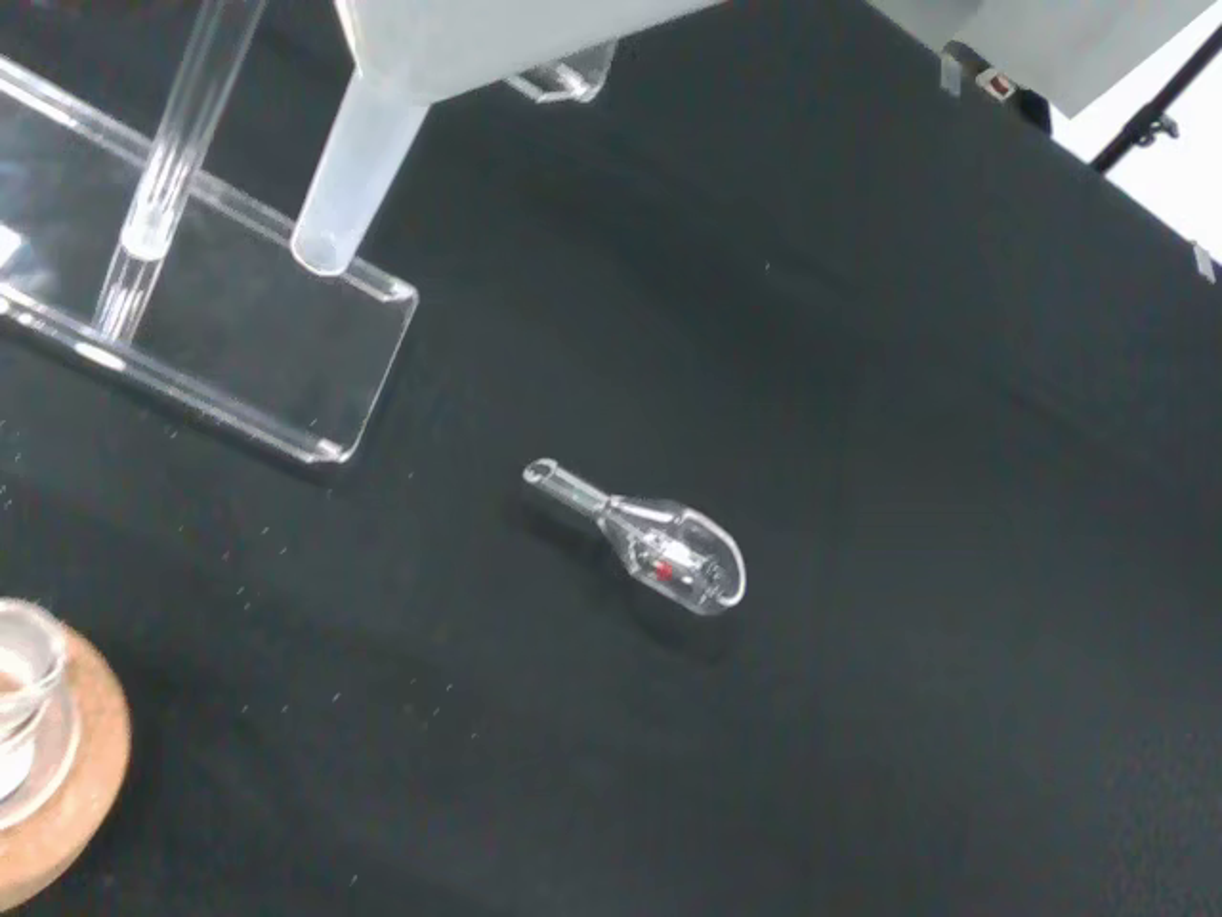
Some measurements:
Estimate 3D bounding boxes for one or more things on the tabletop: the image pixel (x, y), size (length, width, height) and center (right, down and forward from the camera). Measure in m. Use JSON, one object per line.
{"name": "clear glass scoop", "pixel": [673, 549], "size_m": [0.103, 0.027, 0.022], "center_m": [0.012, 0.032, 0.486]}

